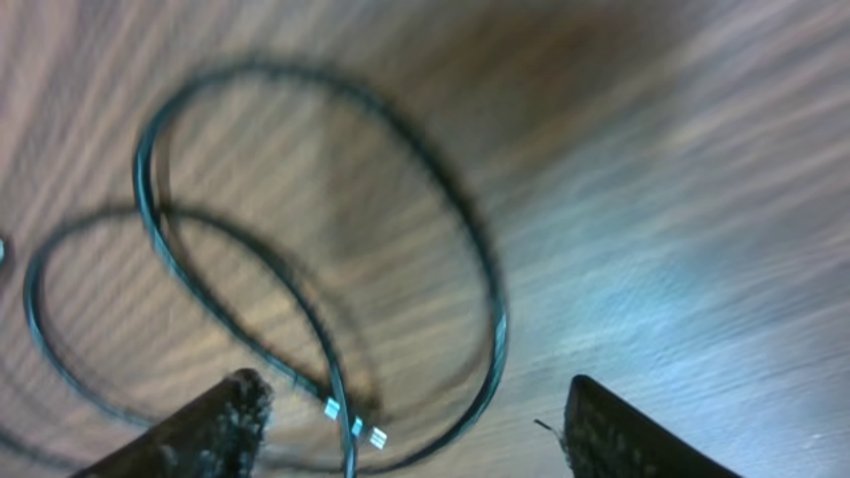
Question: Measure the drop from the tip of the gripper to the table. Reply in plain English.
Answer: The drop is 2.0 in.

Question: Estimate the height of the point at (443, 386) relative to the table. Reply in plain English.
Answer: Its height is 0.0 in.

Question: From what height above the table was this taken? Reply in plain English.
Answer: The camera is at 4.5 in.

